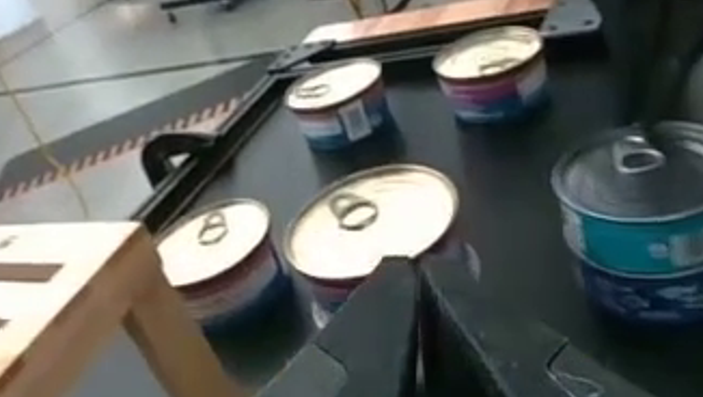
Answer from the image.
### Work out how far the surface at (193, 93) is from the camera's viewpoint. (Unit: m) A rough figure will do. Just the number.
3.34

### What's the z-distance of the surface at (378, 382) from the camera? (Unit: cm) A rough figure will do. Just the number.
7

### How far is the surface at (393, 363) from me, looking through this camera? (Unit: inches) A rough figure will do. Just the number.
3

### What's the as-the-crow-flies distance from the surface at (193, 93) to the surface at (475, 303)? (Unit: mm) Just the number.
3385

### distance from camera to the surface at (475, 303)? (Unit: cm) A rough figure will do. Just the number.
9

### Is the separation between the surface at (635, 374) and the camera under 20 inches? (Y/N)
Y

